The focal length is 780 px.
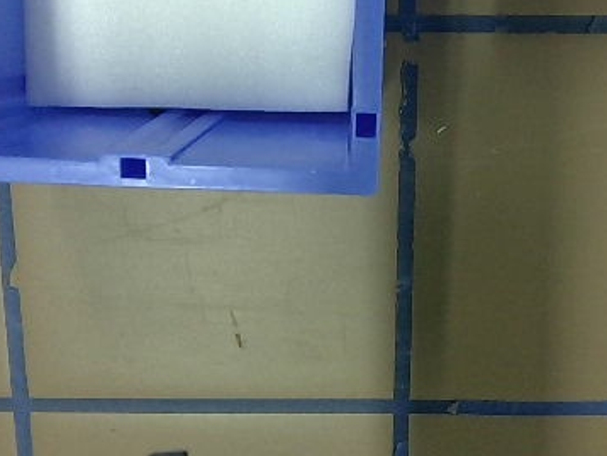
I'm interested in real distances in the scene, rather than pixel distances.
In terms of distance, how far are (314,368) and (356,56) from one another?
245 millimetres

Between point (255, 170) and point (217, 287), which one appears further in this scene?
point (217, 287)

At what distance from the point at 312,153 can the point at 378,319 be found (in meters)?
0.165

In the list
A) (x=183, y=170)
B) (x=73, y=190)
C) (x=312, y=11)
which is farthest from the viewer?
(x=73, y=190)

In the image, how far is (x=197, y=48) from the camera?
423mm

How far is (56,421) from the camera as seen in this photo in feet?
1.735

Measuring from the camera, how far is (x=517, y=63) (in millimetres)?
438

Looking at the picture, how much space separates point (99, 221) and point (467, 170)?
0.224 m

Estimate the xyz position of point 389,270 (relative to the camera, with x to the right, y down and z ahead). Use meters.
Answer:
(0.053, 0.026, 0.481)

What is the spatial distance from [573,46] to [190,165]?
23.8 cm

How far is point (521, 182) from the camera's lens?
0.458m

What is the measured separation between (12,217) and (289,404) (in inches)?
8.11

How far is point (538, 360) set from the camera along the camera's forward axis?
1.606ft

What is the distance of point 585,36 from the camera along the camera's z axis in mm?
431

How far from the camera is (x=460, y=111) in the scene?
44.9 centimetres

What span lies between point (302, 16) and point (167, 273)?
18.2 centimetres

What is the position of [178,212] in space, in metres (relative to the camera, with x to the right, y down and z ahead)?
(-0.075, -0.010, 0.482)

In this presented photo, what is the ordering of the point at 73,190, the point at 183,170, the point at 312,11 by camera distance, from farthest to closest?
1. the point at 73,190
2. the point at 312,11
3. the point at 183,170

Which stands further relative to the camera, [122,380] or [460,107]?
[122,380]

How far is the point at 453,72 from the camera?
1.454 ft

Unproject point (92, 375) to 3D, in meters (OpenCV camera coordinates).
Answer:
(-0.133, 0.093, 0.518)

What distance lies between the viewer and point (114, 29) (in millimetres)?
423

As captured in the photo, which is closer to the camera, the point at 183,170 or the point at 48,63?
the point at 183,170
